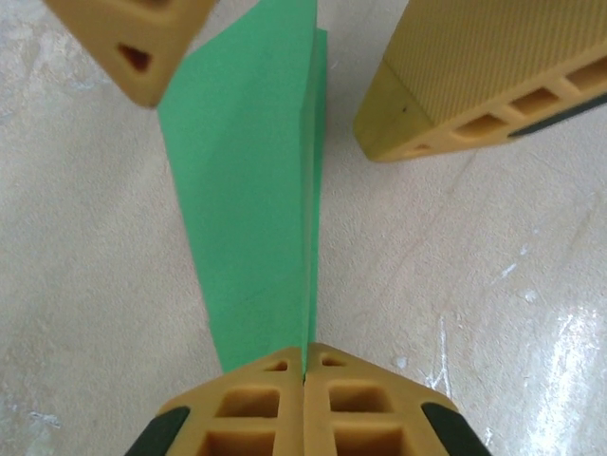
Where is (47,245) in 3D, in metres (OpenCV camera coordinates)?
(-0.099, 0.008, 0.143)

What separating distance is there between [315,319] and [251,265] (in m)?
0.030

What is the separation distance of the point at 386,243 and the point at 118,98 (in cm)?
13.2

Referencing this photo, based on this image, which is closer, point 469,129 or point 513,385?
point 469,129

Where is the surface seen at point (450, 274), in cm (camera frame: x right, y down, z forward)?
(5.2, 1.7, 12.8)

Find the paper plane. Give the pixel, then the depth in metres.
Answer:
(250, 209), 0.141 metres

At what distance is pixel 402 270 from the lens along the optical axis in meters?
0.129

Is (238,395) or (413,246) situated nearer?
(238,395)

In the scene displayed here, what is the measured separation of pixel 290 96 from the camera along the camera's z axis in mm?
153

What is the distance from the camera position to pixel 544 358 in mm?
117

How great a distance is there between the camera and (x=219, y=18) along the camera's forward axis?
172 millimetres

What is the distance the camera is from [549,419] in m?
0.112

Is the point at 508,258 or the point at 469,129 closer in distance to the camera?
the point at 469,129

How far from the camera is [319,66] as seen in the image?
0.159 meters

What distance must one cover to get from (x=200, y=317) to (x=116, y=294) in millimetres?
34

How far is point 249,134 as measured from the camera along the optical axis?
0.150 meters

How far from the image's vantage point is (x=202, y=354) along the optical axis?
0.126 meters
